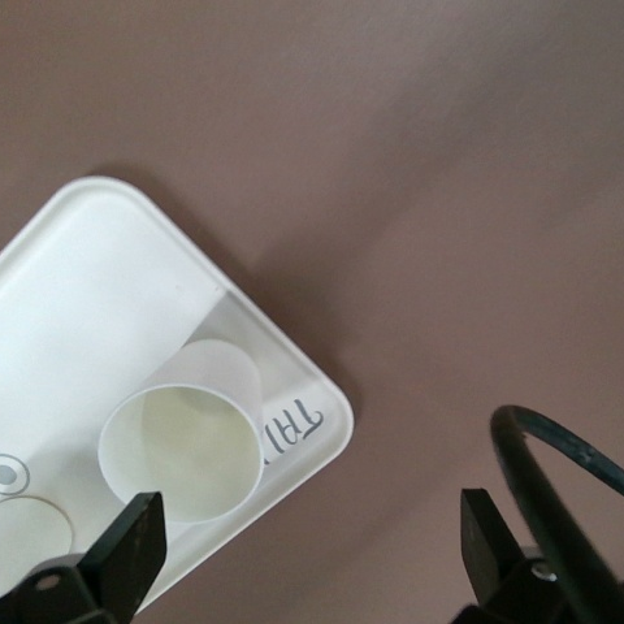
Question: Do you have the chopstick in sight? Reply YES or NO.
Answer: NO

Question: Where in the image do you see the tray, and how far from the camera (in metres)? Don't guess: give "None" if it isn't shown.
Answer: (70, 285), 0.29 metres

